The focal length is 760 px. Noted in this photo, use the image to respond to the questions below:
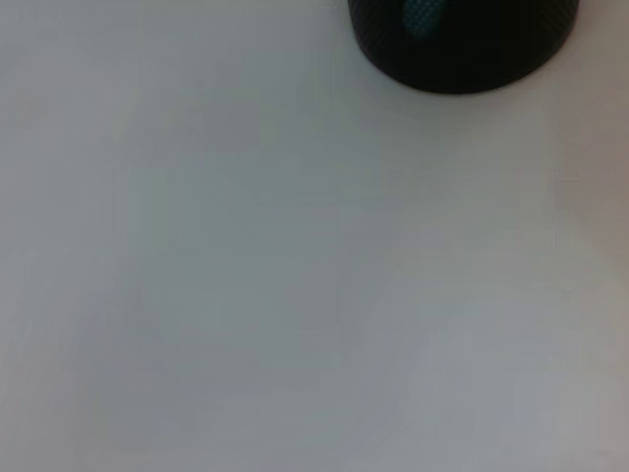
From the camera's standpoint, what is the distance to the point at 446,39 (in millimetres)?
235

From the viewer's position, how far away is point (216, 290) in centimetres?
24.4

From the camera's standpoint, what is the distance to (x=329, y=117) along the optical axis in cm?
26.4

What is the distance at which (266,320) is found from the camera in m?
0.236

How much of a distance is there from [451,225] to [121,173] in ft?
0.379

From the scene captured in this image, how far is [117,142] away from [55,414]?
9.6 centimetres

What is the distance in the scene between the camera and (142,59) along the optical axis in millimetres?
288

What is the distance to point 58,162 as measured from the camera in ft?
0.903

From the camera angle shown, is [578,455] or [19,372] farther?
[19,372]

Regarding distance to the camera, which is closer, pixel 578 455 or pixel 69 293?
pixel 578 455

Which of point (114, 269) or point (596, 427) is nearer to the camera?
point (596, 427)

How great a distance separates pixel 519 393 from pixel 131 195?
0.470ft

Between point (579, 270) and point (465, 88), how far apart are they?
0.072 m

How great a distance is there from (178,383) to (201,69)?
11.6 centimetres

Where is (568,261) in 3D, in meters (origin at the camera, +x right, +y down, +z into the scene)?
(0.077, 0.008, 0.228)

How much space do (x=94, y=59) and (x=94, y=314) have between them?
102 millimetres

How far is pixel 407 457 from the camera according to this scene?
0.212 metres

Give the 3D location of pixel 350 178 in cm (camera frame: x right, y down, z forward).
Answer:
(1.2, -1.9, 25.2)

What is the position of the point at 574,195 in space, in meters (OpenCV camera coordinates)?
(0.082, -0.013, 0.236)

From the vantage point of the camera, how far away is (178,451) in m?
0.224

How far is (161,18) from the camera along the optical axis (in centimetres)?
29.5
